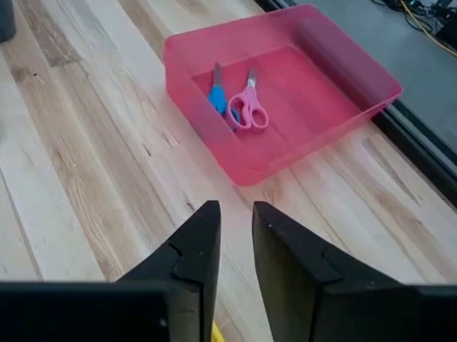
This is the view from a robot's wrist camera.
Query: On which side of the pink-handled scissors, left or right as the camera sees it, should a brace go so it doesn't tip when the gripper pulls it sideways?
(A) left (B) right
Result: A
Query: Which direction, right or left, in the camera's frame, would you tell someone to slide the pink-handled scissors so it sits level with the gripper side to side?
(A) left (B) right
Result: A
